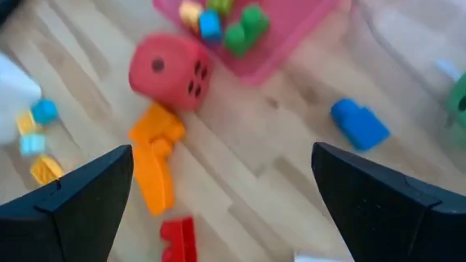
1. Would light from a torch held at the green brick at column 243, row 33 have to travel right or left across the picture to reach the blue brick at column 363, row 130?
right
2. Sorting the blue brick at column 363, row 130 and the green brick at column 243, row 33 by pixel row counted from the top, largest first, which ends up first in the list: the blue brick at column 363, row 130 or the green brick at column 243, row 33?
the blue brick
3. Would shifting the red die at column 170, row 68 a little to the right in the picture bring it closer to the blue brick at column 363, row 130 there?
yes
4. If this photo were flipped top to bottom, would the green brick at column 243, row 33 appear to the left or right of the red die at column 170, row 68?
right
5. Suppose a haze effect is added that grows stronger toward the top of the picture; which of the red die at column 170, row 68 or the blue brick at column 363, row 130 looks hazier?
the red die
